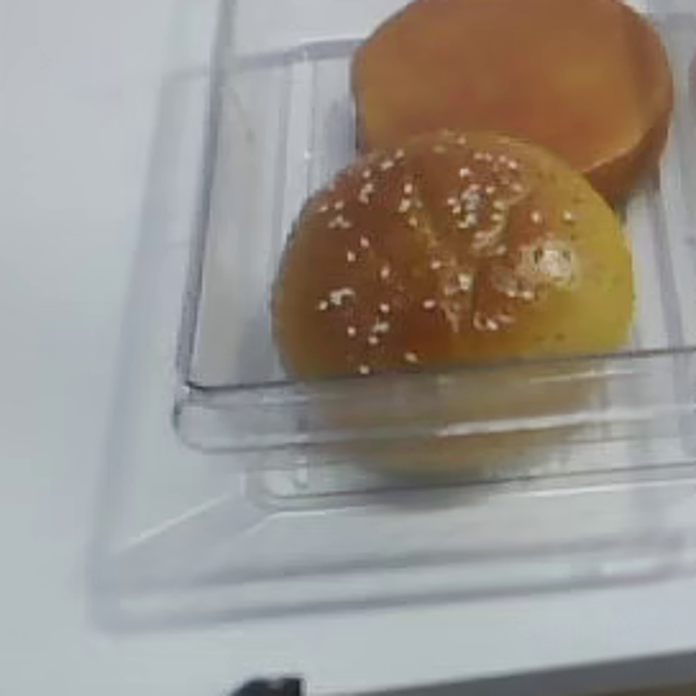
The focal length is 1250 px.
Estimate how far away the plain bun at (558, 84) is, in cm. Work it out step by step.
Real span ≈ 9.2 cm
Endpoints: (366, 41), (668, 109)
Span in the image = √((668 − 366)² + (109 − 41)²) = 310 px
Distance = focal length × real span / span in the image = 1250 × 9.2 / 310 = 37.1 cm
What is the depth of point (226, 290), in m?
0.35
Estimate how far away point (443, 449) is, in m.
0.28
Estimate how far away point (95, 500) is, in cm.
32.0
